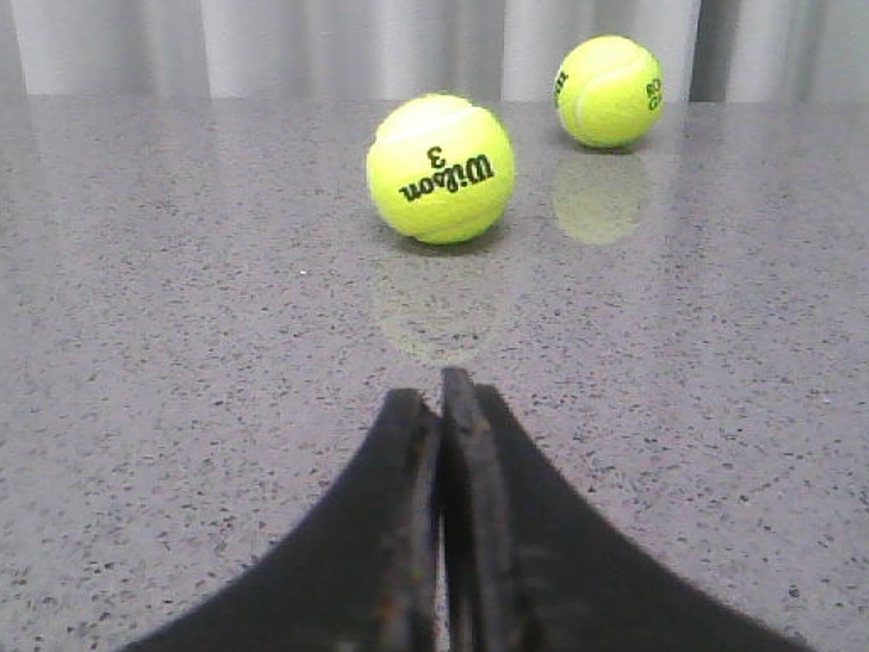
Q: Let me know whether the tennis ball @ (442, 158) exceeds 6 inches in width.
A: No
